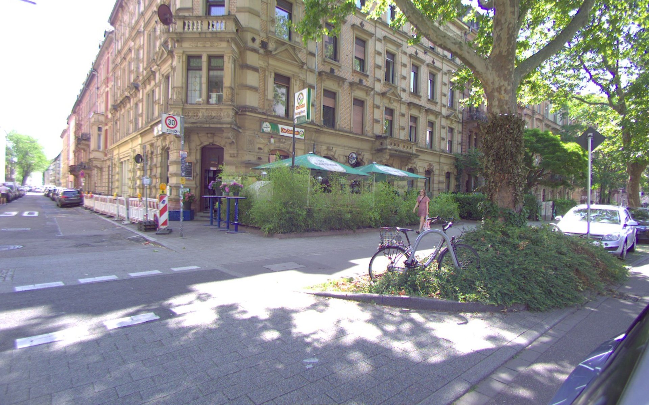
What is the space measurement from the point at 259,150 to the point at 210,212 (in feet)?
12.2

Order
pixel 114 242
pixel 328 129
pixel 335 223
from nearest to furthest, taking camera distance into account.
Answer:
1. pixel 114 242
2. pixel 335 223
3. pixel 328 129

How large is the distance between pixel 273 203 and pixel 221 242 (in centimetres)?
240

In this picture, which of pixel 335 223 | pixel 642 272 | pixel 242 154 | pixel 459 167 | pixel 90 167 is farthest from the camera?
pixel 90 167

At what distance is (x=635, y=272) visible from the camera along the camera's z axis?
7515 mm

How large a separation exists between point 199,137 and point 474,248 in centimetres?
1368

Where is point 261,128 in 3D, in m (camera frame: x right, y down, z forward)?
(-2.84, -3.30, 16.30)

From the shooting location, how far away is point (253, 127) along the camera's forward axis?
16224 millimetres

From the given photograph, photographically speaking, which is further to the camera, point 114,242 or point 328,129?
point 328,129

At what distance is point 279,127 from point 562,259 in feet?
44.7

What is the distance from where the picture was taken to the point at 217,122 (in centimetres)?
1478

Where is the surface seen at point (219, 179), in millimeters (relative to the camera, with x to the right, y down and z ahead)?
(-3850, -696, 12900)

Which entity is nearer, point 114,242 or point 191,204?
point 114,242

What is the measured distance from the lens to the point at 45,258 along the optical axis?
6.94 m

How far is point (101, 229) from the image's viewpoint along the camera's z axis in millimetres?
13360

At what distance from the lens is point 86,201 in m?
25.1

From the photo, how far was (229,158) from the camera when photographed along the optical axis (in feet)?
52.6

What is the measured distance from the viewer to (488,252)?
5.64 metres

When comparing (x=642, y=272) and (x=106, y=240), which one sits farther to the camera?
(x=106, y=240)

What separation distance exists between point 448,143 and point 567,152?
28.0 feet

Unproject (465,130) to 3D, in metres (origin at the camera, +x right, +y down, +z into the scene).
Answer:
(12.86, -5.82, 29.77)

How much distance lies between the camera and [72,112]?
6126 centimetres

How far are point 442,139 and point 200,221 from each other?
2072 centimetres
